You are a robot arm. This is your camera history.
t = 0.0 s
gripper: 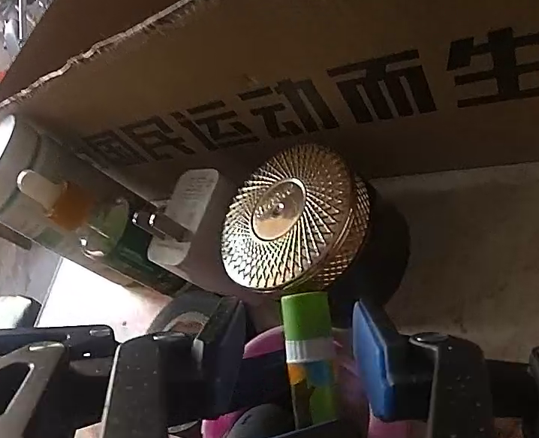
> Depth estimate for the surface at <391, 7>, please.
0.135m
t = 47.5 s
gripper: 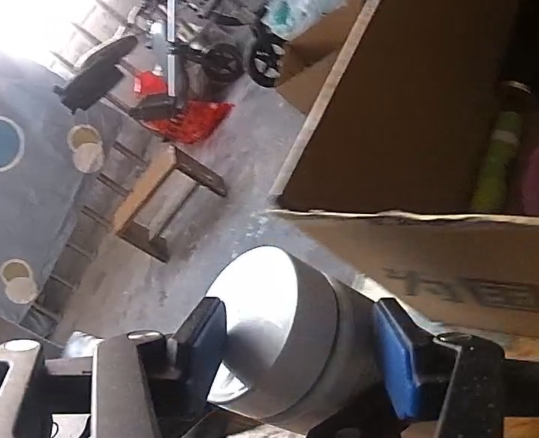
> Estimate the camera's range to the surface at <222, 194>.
1.651m
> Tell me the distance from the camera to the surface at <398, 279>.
0.219m
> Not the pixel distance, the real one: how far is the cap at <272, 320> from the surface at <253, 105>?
1.748m
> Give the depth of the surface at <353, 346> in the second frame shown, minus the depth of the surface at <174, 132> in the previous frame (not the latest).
-0.109m
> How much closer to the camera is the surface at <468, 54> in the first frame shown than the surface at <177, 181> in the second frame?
1.591m
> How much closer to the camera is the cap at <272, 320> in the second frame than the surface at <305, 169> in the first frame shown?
0.066m
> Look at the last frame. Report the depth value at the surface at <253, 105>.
1.832m
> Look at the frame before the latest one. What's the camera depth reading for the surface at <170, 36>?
0.175m
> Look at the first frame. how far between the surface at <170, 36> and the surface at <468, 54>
0.094m
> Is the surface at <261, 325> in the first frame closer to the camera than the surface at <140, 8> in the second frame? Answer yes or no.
yes
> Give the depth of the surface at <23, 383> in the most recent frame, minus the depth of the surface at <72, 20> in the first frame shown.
-0.260m
